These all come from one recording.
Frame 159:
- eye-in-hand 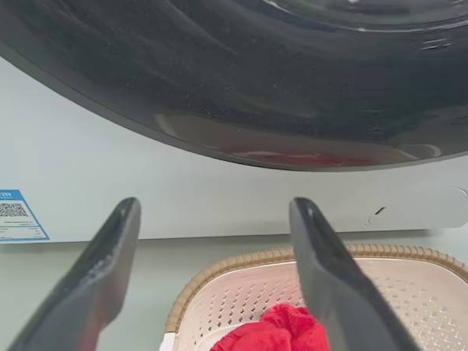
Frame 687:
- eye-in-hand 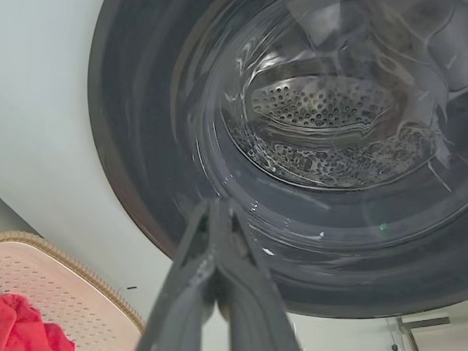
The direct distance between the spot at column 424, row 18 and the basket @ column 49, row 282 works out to 514 mm.
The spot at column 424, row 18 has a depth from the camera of 344 mm.
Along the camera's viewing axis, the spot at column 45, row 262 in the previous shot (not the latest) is 418 mm out.
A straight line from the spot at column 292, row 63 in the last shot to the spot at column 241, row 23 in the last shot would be 76 mm long.
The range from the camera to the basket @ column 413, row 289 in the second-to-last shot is 388 mm.
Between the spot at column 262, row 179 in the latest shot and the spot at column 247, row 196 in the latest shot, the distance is 30 mm.
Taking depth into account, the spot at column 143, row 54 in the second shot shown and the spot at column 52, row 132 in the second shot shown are 173 mm apart.
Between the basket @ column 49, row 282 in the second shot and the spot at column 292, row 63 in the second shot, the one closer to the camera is the spot at column 292, row 63 in the second shot.
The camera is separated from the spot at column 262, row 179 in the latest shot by 472 mm.
